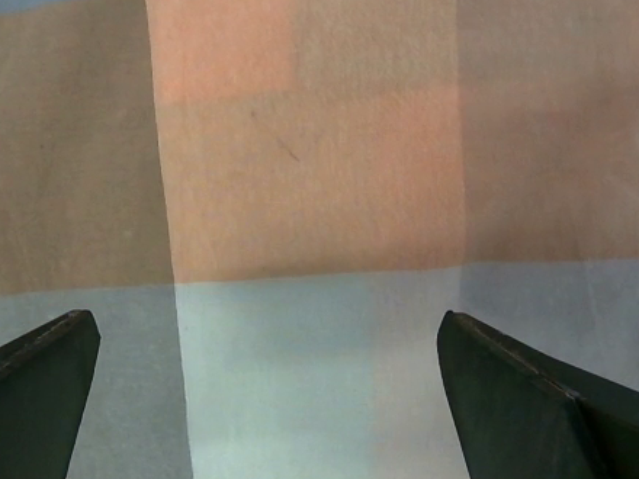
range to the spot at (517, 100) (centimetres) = 19.1
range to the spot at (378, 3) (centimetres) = 19.1
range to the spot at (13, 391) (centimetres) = 9.7
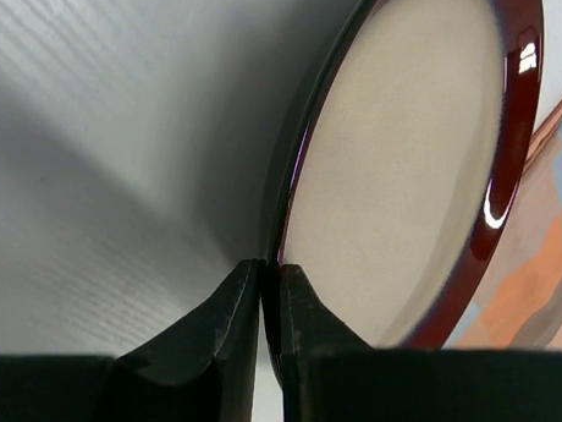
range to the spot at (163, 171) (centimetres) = 15.5
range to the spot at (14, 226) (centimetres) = 13.4
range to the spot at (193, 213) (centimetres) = 16.8
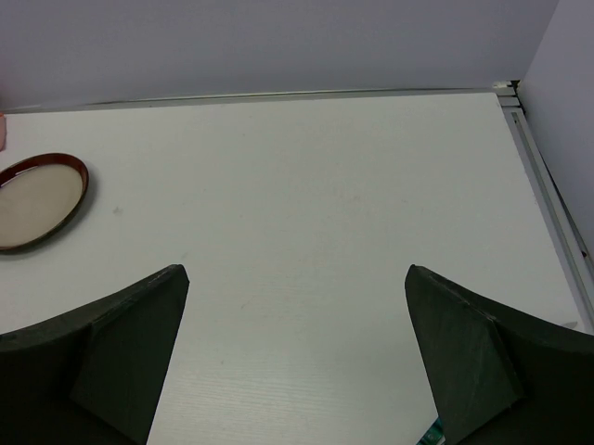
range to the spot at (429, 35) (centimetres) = 59.5
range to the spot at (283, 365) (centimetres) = 40.4
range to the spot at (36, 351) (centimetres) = 6.5
